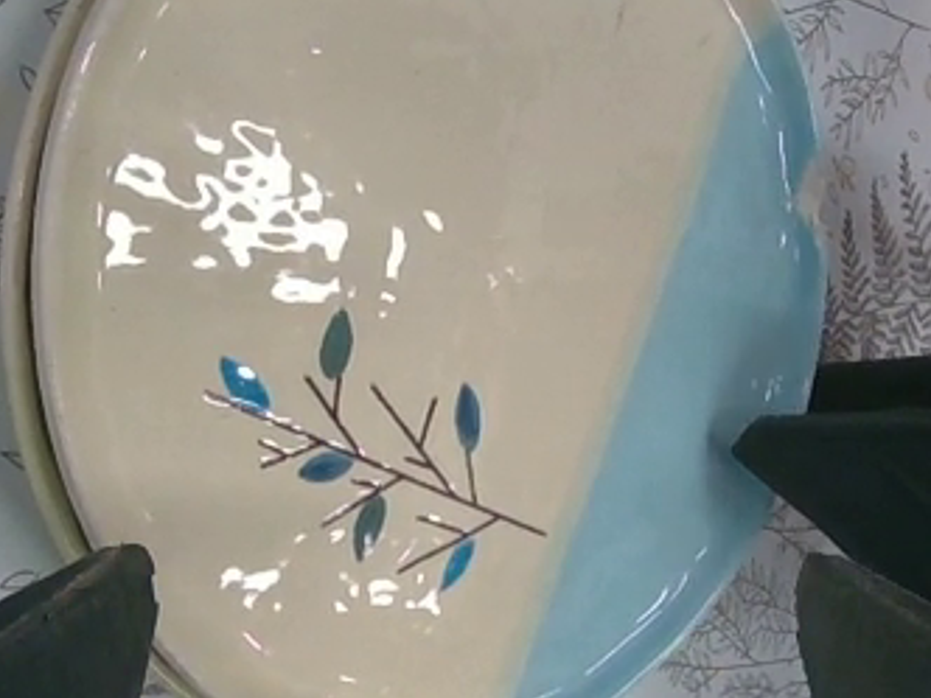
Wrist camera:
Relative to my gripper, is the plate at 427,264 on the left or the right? left
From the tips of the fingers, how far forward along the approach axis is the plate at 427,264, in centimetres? Roughly 8.9 centimetres ahead of the tips.
